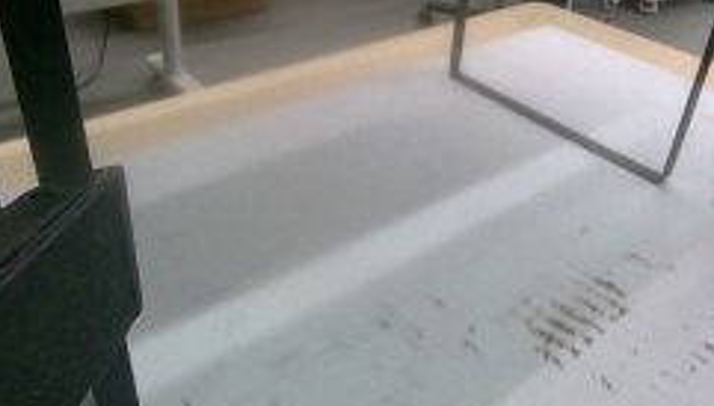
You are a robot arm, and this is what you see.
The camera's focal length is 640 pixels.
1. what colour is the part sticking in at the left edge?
It's black.
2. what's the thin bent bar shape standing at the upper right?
It looks like a thin metal frame or leg with a flat bar along the bottom.
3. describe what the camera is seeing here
A pale, light-edged surface with dark brown marks on it, a thin metal frame standing at the upper right, a black part at the left edge, and a grey floor behind.
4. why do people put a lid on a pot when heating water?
It traps heat and steam so the water boils faster.
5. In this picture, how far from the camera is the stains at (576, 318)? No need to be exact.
roughly 0.32 m
